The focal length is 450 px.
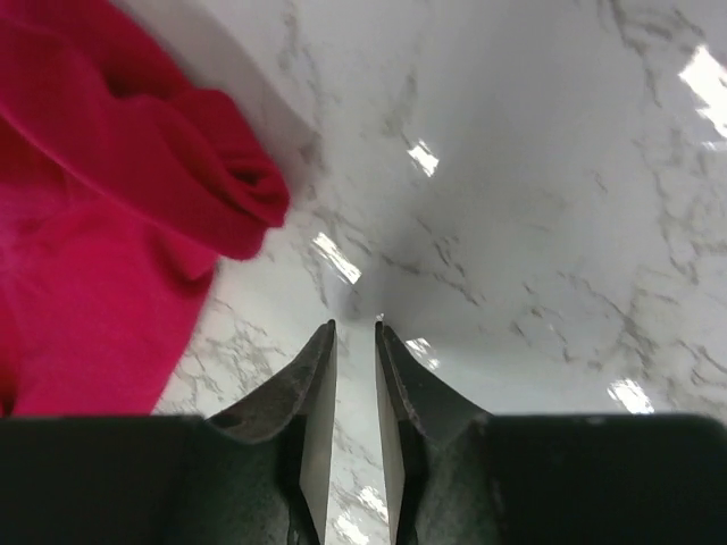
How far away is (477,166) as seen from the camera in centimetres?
10.9

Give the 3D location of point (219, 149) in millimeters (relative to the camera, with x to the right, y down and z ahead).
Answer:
(-38, -33, 118)

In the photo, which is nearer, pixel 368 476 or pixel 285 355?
pixel 285 355

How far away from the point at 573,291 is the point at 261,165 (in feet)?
0.293

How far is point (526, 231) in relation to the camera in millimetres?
112

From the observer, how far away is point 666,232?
99mm

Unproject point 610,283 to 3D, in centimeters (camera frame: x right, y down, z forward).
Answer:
(6.2, 0.2, 11.0)

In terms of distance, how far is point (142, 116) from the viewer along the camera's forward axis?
0.108 meters

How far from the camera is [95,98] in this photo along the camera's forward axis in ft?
0.341

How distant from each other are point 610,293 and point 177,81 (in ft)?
0.429

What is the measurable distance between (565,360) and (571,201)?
0.049m

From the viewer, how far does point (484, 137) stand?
0.344 feet

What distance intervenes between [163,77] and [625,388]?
15.7 cm

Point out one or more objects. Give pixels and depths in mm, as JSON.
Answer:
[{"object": "bunched red cloth", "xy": [103, 227], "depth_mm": 177}]

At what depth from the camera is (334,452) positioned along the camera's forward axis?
20.4cm

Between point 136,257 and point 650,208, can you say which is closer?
point 650,208

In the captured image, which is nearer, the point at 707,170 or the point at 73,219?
the point at 707,170

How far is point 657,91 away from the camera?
87 millimetres
